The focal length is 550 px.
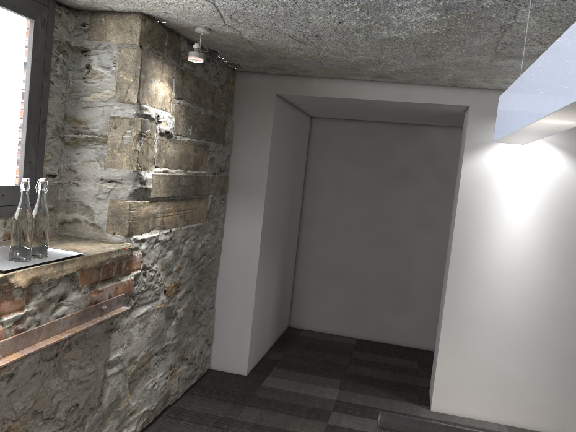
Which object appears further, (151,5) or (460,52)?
(460,52)

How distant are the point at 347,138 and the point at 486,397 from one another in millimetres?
2513

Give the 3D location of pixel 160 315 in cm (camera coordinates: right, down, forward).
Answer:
(-70, 54, 302)

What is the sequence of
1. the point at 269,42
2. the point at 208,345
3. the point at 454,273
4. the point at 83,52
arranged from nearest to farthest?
the point at 83,52 < the point at 269,42 < the point at 454,273 < the point at 208,345

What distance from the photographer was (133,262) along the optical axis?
8.70 feet

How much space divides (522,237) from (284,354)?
2082mm

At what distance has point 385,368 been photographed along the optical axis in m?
4.42

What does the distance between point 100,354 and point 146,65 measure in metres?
1.35

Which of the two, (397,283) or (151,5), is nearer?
(151,5)

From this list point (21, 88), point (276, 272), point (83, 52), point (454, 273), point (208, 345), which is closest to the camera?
point (21, 88)

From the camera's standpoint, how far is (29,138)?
2.39 metres

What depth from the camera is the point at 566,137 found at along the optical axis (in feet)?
11.2

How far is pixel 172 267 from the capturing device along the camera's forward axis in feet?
10.3

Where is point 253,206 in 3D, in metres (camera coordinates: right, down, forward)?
(-0.25, -0.07, 3.88)

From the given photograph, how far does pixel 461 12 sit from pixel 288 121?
7.69 feet

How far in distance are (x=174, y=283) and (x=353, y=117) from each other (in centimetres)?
240

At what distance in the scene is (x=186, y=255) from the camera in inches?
130

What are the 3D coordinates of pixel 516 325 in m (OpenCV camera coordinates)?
(1.47, 0.71, 3.53)

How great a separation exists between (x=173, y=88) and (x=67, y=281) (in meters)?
1.20

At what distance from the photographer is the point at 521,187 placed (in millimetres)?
3474

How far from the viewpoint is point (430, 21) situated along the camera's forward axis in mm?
2170

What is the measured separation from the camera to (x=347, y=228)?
16.8ft

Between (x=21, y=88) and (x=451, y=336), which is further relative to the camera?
(x=451, y=336)
